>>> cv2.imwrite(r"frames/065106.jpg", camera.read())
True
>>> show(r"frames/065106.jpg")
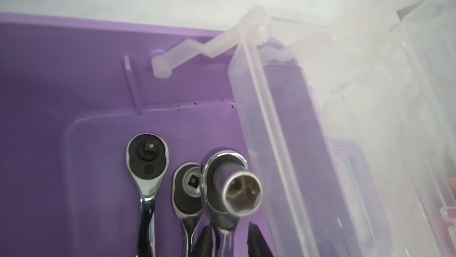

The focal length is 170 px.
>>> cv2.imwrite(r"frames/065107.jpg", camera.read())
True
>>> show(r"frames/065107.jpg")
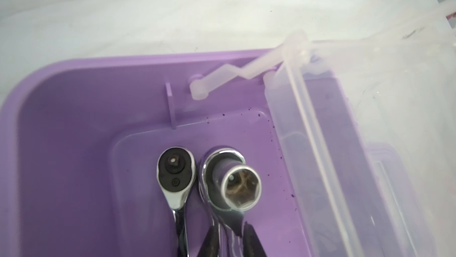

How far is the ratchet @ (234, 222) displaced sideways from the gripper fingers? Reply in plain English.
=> The left/right displacement of the ratchet @ (234, 222) relative to the tool tip is 0.2 centimeters right.
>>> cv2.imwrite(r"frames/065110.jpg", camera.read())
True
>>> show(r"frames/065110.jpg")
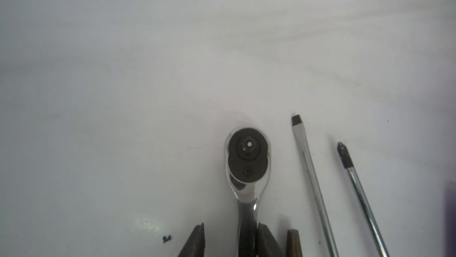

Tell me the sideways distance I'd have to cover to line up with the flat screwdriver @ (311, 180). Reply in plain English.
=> Relative to the jaws, the side-to-side position of the flat screwdriver @ (311, 180) is 5.3 centimeters right.
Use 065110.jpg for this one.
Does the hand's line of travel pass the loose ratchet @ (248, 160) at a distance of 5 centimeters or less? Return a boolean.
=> True
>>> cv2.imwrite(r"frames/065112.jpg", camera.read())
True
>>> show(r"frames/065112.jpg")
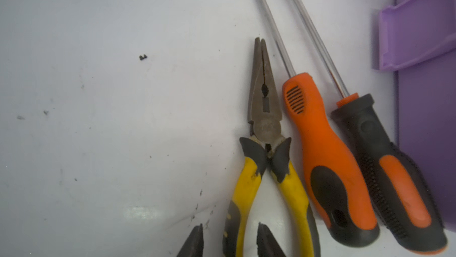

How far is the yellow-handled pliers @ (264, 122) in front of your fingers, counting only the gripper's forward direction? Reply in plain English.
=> Projected onto the approach axis, the distance from the fingertips to the yellow-handled pliers @ (264, 122) comes to 4.0 centimeters.
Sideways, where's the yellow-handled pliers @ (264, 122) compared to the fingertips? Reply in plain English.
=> The horizontal offset in the image from the tool tip to the yellow-handled pliers @ (264, 122) is 2.3 centimeters right.
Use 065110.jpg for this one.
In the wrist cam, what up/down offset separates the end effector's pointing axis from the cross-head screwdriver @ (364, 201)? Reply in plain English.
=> Viewed through the wrist-mounted camera, the cross-head screwdriver @ (364, 201) is displaced vertically from the gripper's boresight by 0.8 centimeters up.
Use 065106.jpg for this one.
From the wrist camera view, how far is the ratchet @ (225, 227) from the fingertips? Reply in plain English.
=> From the end effector fingertips to the ratchet @ (225, 227) it is 0.9 centimeters.
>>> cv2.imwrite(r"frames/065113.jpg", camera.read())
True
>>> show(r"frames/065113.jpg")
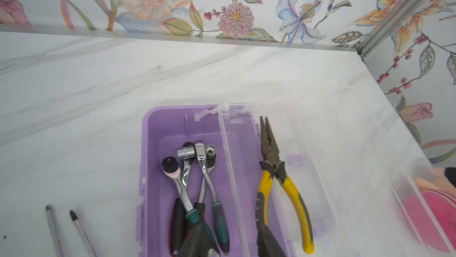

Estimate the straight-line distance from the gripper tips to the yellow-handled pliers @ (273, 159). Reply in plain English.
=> The yellow-handled pliers @ (273, 159) lie roughly 13.9 centimeters from the fingertips.
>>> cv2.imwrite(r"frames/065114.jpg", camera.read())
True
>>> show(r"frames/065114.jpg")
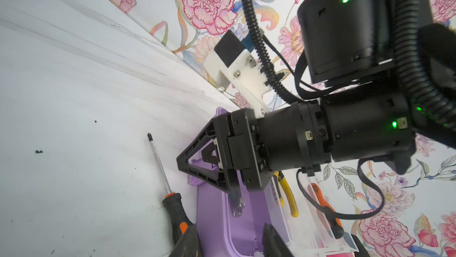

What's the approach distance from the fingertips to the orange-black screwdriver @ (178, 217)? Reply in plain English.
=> For the fingertips to be even with the orange-black screwdriver @ (178, 217), the arm must advance 9.3 centimeters.
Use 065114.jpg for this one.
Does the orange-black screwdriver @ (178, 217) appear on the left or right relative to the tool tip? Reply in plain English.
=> Aligning the TCP with the orange-black screwdriver @ (178, 217) requires a shift to the left.
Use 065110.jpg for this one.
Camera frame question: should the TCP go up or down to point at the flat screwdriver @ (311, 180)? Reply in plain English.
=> Going by the hand-eye camera, the hand must shift toward the flat screwdriver @ (311, 180) up.
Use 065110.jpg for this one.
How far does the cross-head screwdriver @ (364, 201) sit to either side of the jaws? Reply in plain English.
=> The sideways correction needed to align the end effector with the cross-head screwdriver @ (364, 201) is 8.3 centimeters right.
